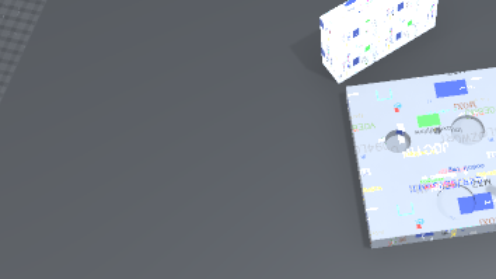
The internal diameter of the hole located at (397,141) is 1.0 inches.
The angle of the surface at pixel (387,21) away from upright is 0 deg.
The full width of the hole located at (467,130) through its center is 1.3 inches.
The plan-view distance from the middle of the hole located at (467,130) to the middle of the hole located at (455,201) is 3.0 inches.
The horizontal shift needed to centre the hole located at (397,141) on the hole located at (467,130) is 2.7 inches.
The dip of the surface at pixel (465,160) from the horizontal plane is 0 deg.
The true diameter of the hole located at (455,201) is 1.4 inches.
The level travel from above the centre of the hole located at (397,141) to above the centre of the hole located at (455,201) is 3.3 inches.
